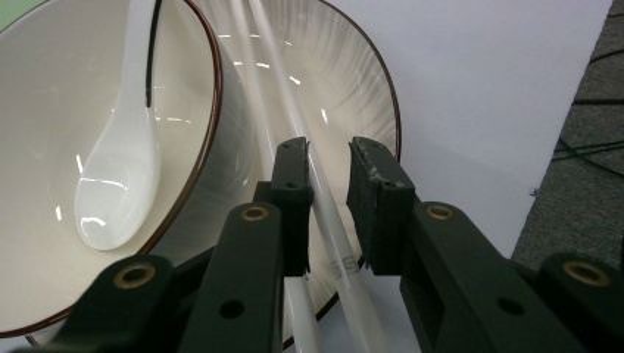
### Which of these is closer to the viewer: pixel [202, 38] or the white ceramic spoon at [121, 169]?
pixel [202, 38]

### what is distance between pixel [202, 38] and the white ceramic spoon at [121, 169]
about 6.8 cm

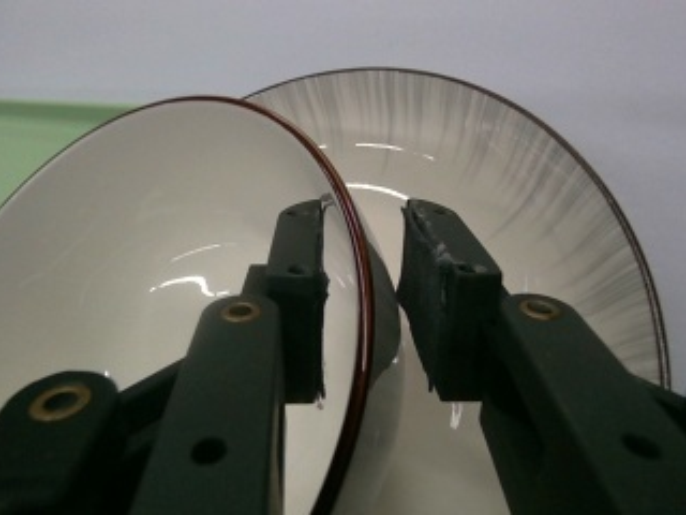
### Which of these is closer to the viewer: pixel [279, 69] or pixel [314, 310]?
pixel [314, 310]

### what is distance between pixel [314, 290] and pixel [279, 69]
about 17.3 cm

